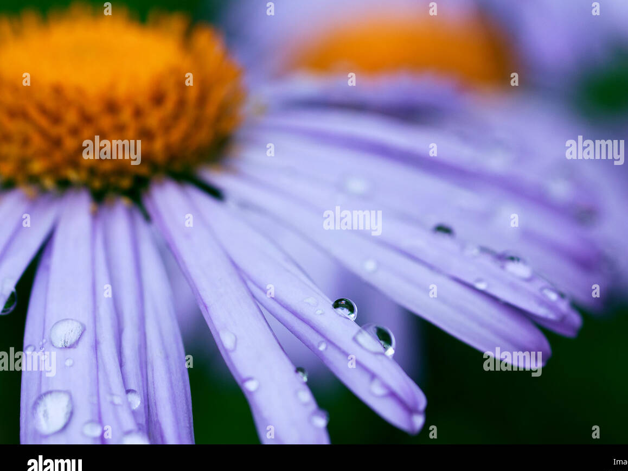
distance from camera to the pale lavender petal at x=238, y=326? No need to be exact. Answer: I'd estimate 6cm.
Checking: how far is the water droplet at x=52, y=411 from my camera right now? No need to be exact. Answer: It's about 6cm away.
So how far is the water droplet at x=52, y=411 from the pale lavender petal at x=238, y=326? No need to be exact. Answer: Looks like 1cm.
